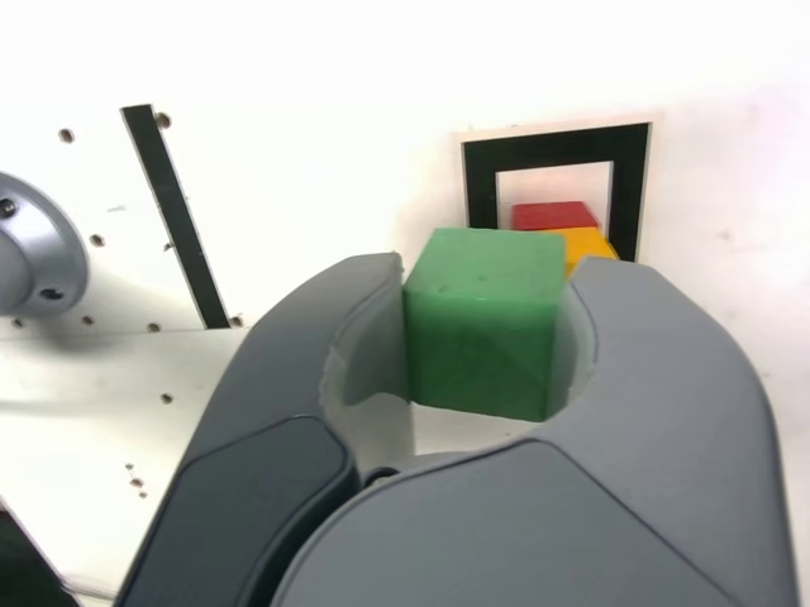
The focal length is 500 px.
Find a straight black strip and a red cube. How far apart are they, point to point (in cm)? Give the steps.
Straight black strip: pixel (139, 116), depth ≈ 28.1 cm
Red cube: pixel (541, 215), depth ≈ 26.5 cm
Difference across the image ≈ 23.3 cm
Depth difference = 28.1 - 26.5 = 1.6 cm
Distance = √(difference across the image² + depth difference²) = √(23.3² + 1.6²) = 23.4 cm
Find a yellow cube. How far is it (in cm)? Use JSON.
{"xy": [584, 240], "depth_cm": 23.0}
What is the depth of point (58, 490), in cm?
46.4
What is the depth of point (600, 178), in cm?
27.1
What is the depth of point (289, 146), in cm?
28.1
